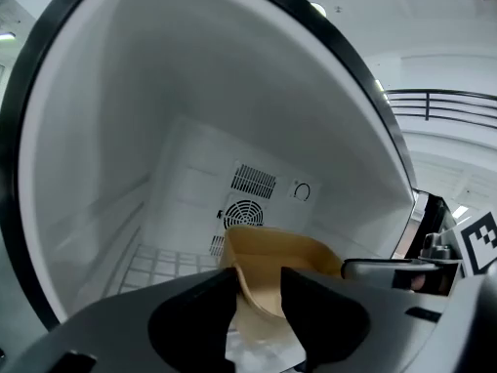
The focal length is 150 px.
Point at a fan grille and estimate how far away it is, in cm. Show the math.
Location: (242, 216)
Opposite edges: (225, 215), (262, 211)
Apparent size = √((262 − 225)² + (215 − 211)²) = 37 px
Real size ≈ 7.2 cm
Distance = focal length × real size / apparent size = 150 × 7.2 / 37 = 29.2 cm
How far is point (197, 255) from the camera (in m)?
0.260
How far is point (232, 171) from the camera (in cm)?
25.6
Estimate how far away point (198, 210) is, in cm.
25.1
